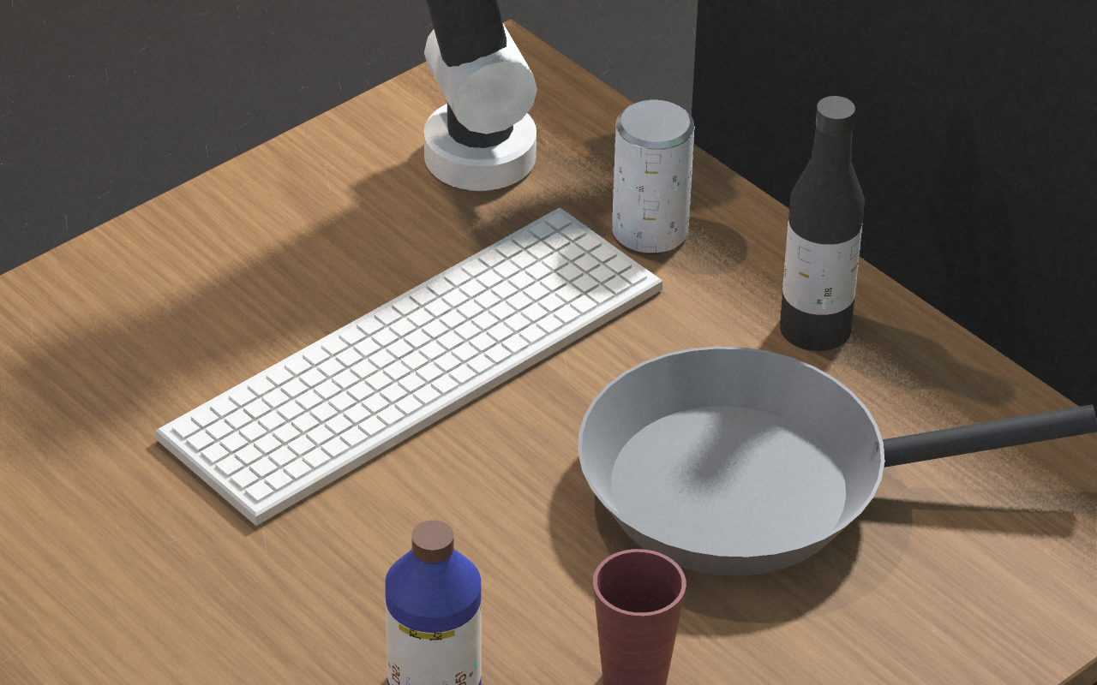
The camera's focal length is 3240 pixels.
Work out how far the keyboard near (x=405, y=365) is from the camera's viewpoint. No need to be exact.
roughly 264 centimetres
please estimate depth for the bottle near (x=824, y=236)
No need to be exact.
roughly 260 centimetres
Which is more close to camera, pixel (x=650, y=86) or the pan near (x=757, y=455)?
the pan near (x=757, y=455)
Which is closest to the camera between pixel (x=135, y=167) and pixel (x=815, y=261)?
pixel (x=815, y=261)
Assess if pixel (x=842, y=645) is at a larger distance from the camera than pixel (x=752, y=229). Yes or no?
no
